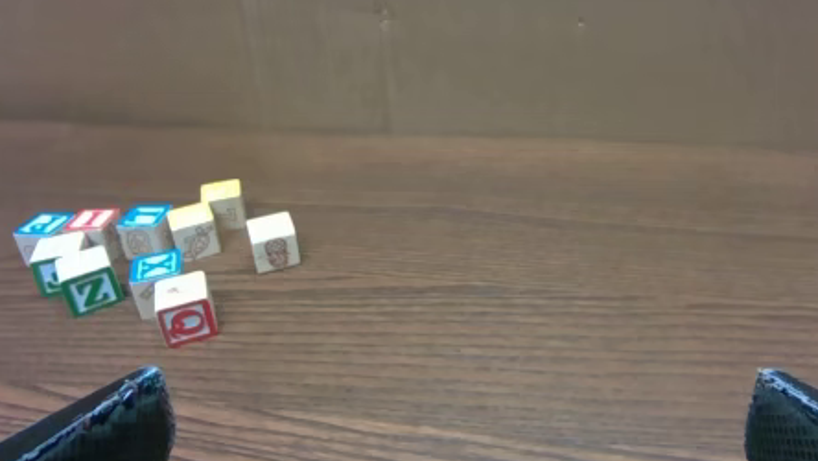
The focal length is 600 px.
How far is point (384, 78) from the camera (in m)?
0.622
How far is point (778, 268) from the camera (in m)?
0.417
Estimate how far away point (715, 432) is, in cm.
29.8
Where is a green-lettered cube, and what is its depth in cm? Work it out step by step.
Location: (89, 286)
Edges: (78, 253), (98, 309)
Size in the image = √((98 - 78)² + (309 - 253)²) = 59 px
Real size ≈ 3.9 cm
Depth = focal length × real size / size in the image = 600 × 3.9 / 59 = 39.7 cm
